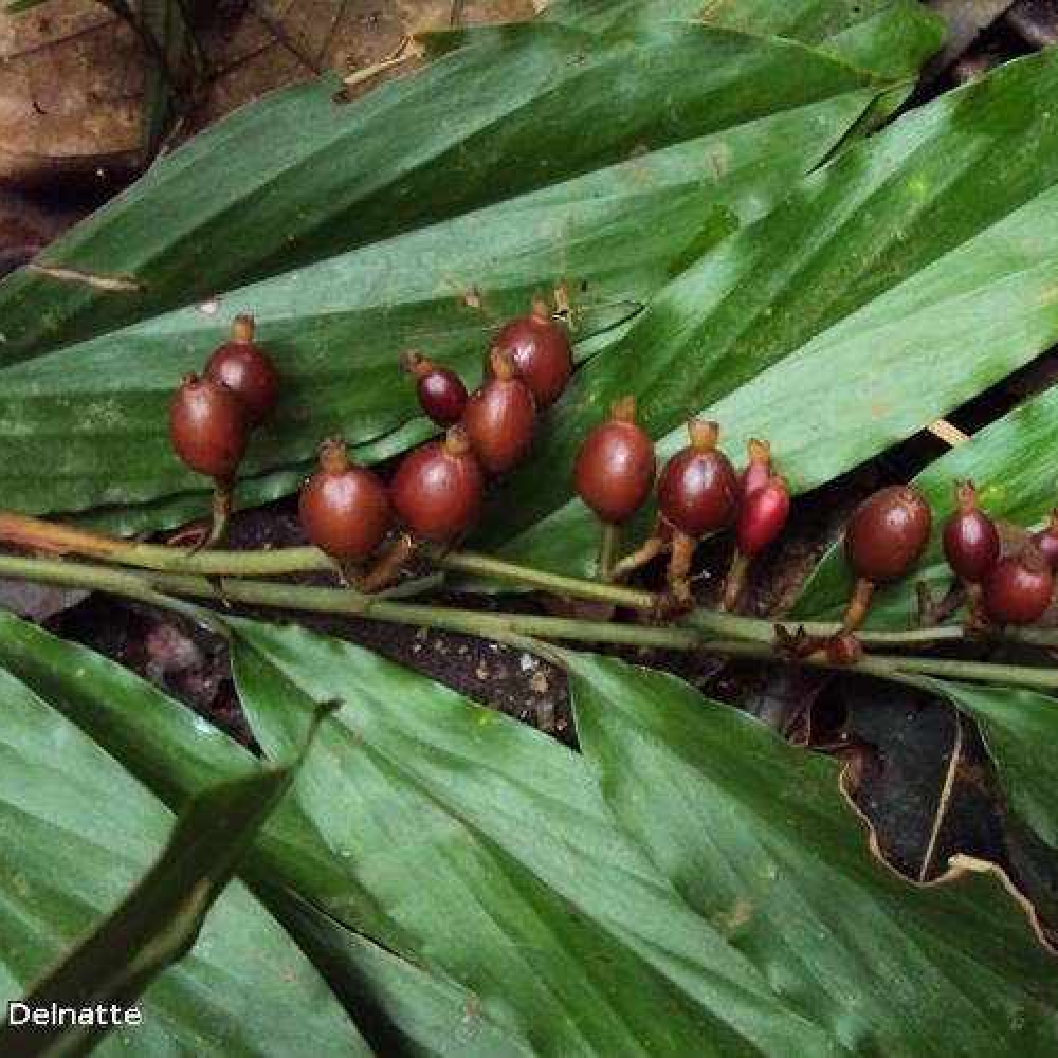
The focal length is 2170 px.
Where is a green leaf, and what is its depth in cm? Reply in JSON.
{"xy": [381, 168], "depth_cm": 33.3}
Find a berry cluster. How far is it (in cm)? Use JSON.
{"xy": [1040, 559], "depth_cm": 30.6}
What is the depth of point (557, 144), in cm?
33.5
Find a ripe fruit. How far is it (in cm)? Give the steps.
Location: (343, 506)
Endpoints: (329, 441), (356, 561)
Span in the image = sqrt((356 - 329)^2 + (561 - 441)^2) = 123 px
True span: about 1.7 cm
Distance from the camera = focal length * true span / span in the image = 2170 * 1.7 / 123 = 30.0 cm
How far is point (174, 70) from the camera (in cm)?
36.7
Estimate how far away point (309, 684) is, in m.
0.339
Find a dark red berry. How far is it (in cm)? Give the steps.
Location: (616, 466)
Endpoints: (610, 523), (625, 398)
Span in the image = sqrt((625 - 610)^2 + (523 - 398)^2) = 126 px
True span: about 1.8 cm
Distance from the camera = focal length * true span / span in the image = 2170 * 1.8 / 126 = 31.0 cm
